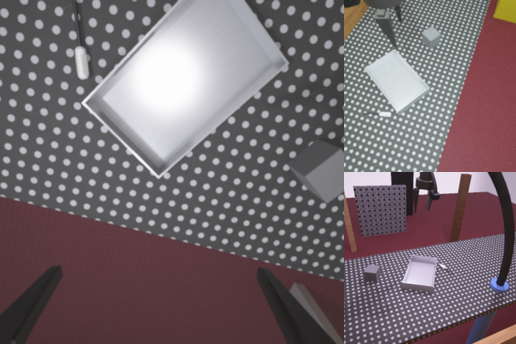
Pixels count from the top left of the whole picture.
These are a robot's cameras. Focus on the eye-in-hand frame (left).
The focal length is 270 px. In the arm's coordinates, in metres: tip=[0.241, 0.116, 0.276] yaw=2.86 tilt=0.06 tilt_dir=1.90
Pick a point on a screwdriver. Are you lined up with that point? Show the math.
Screwdriver: pixel (80, 49)
Where the gripper would land: (159, 124)
Error right in the picture ≈ -0.103 m
Error up in the picture ≈ 0.101 m
Picture right, in the arm's axes = (cos(yaw), sin(yaw)) = (cos(2.86), sin(2.86)) = (-0.961, 0.278)
Picture up, in the arm's axes = (-sin(yaw), cos(yaw)) = (-0.278, -0.961)
Move = error right * picture right + error up * picture up = -0.103 * (-0.961, 0.278) + 0.101 * (-0.278, -0.961) = (0.071, -0.126) m
New position = tip + move = (0.241, 0.116) + (0.071, -0.126) = (0.312, -0.010) m
Distance to move = sqrt(0.071^2 + (-0.126)^2) = 0.145 m
Lined up (within 0.02 m)? 0.145 >= 0.02, so no
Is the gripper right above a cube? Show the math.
Cube: pixel (324, 170)
Where the gripper would land: (159, 124)
Error right in the picture ≈ 0.230 m
Error up in the picture ≈ -0.054 m
Picture right, in the arm's axes = (cos(yaw), sin(yaw)) = (cos(2.86), sin(2.86)) = (-0.961, 0.278)
Picture up, in the arm's axes = (-sin(yaw), cos(yaw)) = (-0.278, -0.961)
Move = error right * picture right + error up * picture up = 0.230 * (-0.961, 0.278) + (-0.054) * (-0.278, -0.961) = (-0.206, 0.116) m
New position = tip + move = (0.241, 0.116) + (-0.206, 0.116) = (0.035, 0.232) m
Distance to move = sqrt((-0.206)^2 + 0.116^2) = 0.236 m
Lined up (within 0.02 m)? 0.236 >= 0.02, so no
